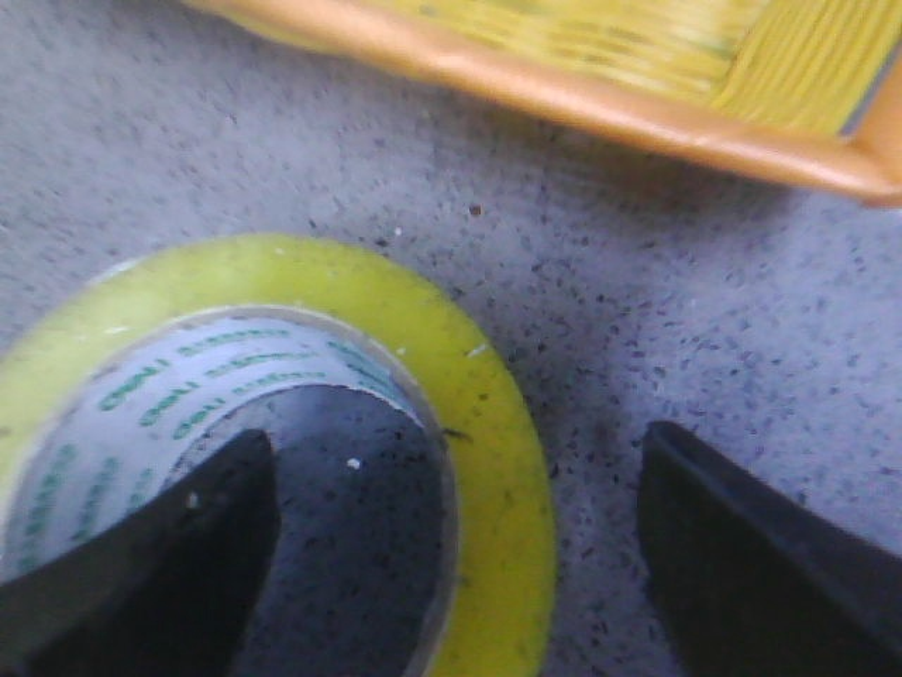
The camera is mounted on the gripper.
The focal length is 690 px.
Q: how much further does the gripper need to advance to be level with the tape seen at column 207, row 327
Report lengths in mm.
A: 21 mm
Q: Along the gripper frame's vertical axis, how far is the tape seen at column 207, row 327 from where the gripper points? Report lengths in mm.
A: up by 24 mm
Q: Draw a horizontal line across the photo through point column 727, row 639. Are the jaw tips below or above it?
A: above
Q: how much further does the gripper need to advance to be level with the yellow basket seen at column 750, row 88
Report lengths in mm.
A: 72 mm
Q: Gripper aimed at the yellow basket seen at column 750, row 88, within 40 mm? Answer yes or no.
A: no
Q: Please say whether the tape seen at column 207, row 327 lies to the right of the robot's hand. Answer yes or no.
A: no
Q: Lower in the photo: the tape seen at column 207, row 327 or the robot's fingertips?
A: the robot's fingertips
